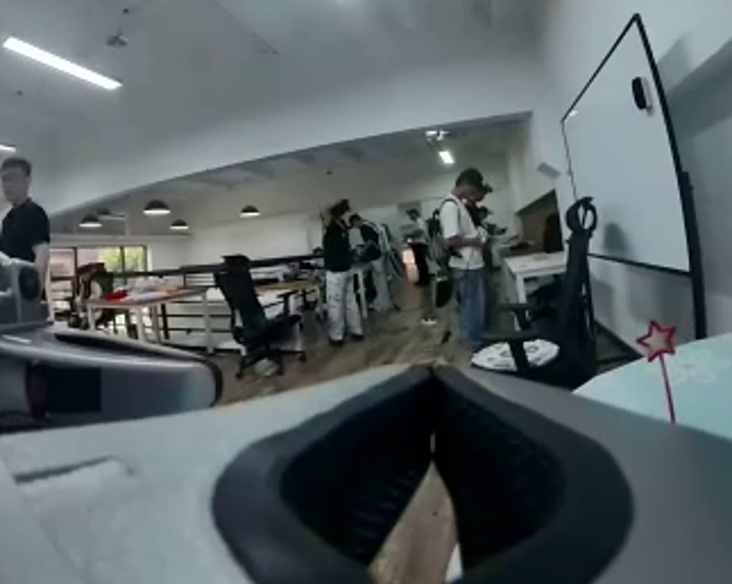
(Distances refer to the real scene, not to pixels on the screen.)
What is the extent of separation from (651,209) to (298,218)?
4668 mm

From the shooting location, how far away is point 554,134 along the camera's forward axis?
2.543 metres

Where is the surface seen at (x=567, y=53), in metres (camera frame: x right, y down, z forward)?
(1.375, -1.622, 1.719)

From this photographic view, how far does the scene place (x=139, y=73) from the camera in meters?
3.539

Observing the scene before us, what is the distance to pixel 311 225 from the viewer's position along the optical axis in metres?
5.019

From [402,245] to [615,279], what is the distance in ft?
11.334

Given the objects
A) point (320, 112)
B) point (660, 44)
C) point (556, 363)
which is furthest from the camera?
point (320, 112)

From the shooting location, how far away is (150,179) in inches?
164.25

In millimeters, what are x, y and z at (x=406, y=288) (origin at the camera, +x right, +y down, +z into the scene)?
(667, -45, 5746)

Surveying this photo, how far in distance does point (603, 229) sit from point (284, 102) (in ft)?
11.185

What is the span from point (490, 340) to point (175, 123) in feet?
14.944

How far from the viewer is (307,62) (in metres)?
3.270

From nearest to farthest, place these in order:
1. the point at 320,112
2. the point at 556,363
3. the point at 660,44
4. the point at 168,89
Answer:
the point at 660,44 < the point at 556,363 < the point at 320,112 < the point at 168,89

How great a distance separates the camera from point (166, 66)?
3482 mm

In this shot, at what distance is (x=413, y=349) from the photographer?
352.3 cm

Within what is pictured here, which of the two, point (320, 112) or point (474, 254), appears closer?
point (474, 254)

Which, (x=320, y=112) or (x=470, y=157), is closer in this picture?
(x=320, y=112)

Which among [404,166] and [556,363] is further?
[404,166]

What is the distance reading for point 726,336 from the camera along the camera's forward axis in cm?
52.4

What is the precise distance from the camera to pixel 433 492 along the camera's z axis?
5.223 ft

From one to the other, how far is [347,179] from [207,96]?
7.870 ft

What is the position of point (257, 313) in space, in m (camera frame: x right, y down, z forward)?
(-0.970, 0.209, 3.167)

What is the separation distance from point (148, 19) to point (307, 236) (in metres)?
3.375
